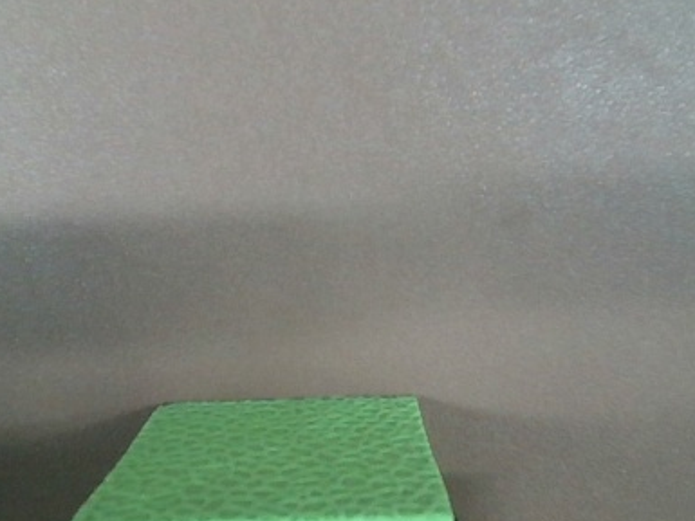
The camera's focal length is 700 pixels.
<question>Is the spot at pixel (239, 173) nearer the camera than the spot at pixel (307, 464) is?</question>
<answer>No.</answer>
<question>Does the gap between the lens and the spot at pixel (484, 92) exceed 90 mm?</question>
<answer>Yes.</answer>
<question>If I'm looking through this camera, how far away is the green block seen at (264, 503)? Reply in plain English.</question>
<answer>From where the picture was taken, the green block seen at (264, 503) is about 110 mm away.</answer>
<question>Work out how far the green block seen at (264, 503) is from the spot at pixel (511, 65). Reply in plain English.</question>
<answer>Taking depth into account, the green block seen at (264, 503) and the spot at pixel (511, 65) are 104 mm apart.</answer>
